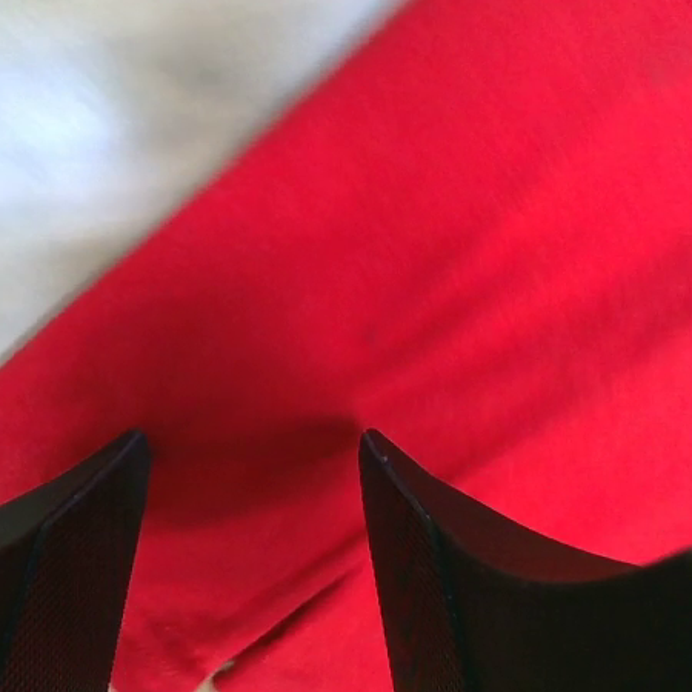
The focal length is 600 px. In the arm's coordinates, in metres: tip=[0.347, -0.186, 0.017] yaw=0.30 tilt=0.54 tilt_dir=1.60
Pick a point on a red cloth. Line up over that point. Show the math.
Red cloth: pixel (488, 252)
Going straight down, the gripper lands at: (250, 428)
Gap right in the picture ≈ 0.057 m
Gap up in the picture ≈ 0.043 m
Picture right, in the arm's axes = (cos(yaw), sin(yaw)) = (cos(0.30), sin(0.30)) = (0.955, 0.296)
Picture up, in the arm's axes = (-sin(yaw), cos(yaw)) = (-0.296, 0.955)
Move = gap right · picture right + gap up · picture up = 0.057 · (0.955, 0.296) + 0.043 · (-0.296, 0.955) = (0.042, 0.058) m
New position = tip + move = (0.347, -0.186) + (0.042, 0.058) = (0.389, -0.128) m
Distance to move = √(0.042² + 0.058²) = 0.072 m
Lined up to begin with (within 0.02 m)? 0.072 ≥ 0.02, so no
